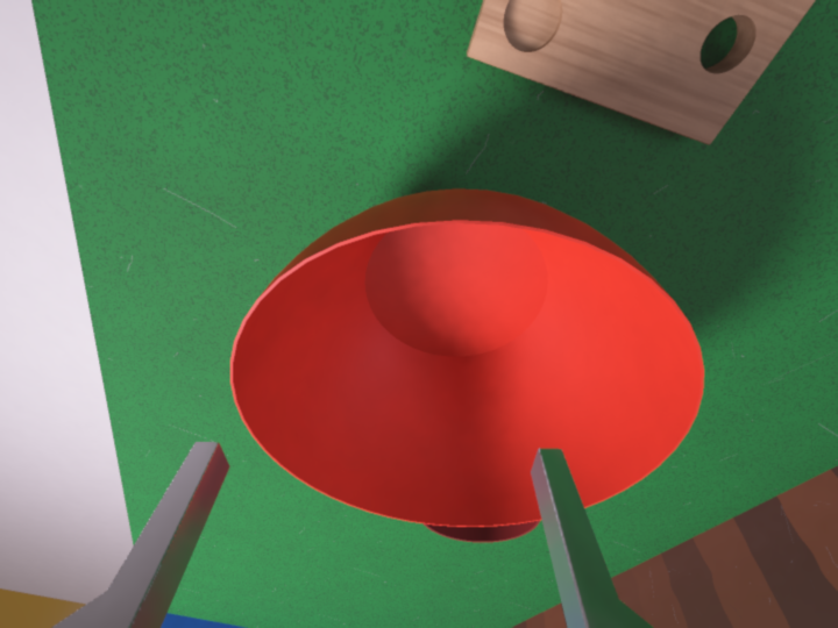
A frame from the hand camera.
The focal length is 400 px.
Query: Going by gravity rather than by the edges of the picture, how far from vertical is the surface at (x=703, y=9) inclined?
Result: Approx. 90 degrees.
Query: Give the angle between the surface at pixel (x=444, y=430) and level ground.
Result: Approx. 68 degrees.
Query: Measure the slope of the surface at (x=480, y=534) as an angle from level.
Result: Approx. 89 degrees.
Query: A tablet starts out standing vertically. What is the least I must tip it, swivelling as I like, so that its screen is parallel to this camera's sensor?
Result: Approx. 51 degrees.
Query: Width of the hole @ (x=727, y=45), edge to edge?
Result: Approx. 23 mm.
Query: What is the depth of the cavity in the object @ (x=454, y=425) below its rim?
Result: Approx. 120 mm.
